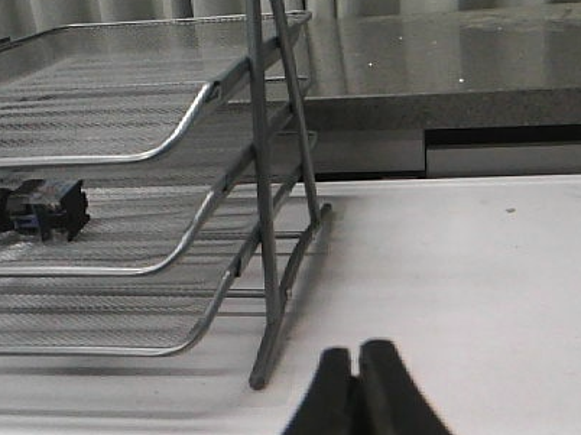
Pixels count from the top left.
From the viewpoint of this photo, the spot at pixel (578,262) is 54.9 cm away.
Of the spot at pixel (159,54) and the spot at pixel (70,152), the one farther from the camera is the spot at pixel (159,54).
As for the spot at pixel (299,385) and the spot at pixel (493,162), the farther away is the spot at pixel (493,162).
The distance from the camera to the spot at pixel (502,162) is 72.4 cm.
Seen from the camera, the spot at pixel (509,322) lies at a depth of 48.5 cm.
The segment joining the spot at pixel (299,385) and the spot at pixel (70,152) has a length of 19.6 cm.
